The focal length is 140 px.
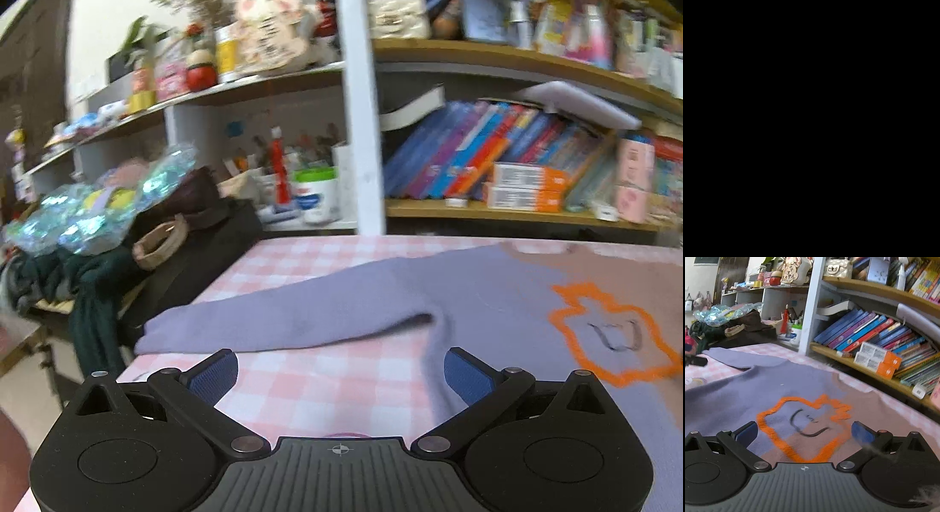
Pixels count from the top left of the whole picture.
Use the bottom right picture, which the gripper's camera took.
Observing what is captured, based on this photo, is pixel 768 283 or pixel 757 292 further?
pixel 757 292

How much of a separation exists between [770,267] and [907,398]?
4.204ft

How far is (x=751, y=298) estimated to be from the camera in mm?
993

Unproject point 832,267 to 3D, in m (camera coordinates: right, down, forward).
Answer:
(0.082, -0.434, 0.411)

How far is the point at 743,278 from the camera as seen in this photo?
1.183 meters

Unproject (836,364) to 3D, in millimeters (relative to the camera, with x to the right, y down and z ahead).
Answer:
(98, -82, 576)

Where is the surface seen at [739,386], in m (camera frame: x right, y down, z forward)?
(-0.155, 0.005, 0.284)

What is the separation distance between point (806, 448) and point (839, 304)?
0.489 metres

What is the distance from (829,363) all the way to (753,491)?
571 millimetres

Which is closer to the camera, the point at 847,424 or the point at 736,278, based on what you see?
the point at 847,424

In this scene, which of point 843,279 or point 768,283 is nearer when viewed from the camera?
point 843,279

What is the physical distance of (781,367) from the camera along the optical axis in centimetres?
40.0

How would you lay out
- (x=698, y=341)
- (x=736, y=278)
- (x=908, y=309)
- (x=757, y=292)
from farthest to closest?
1. (x=736, y=278)
2. (x=757, y=292)
3. (x=698, y=341)
4. (x=908, y=309)

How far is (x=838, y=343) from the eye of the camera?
569 mm

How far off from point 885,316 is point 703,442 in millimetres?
569

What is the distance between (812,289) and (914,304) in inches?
14.66

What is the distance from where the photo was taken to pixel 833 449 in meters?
0.196

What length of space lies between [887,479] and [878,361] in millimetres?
452

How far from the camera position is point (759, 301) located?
1062mm

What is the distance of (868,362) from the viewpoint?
46.2cm

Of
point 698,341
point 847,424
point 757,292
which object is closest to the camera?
point 847,424

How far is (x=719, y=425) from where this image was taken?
0.185 meters

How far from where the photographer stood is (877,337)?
0.471 m
